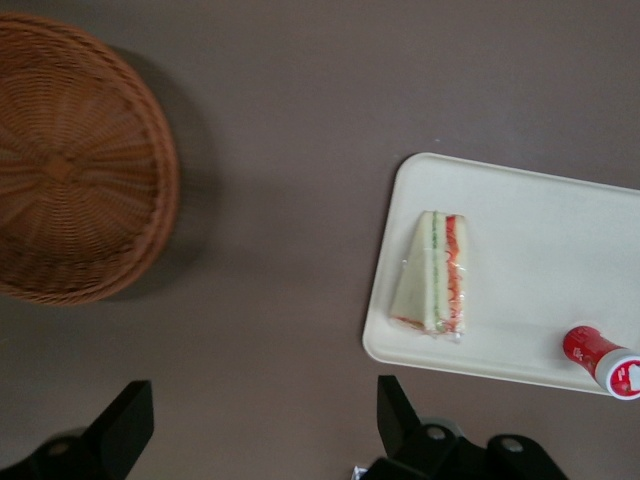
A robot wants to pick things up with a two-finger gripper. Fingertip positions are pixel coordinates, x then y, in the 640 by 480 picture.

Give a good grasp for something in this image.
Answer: [[409, 294], [471, 295]]

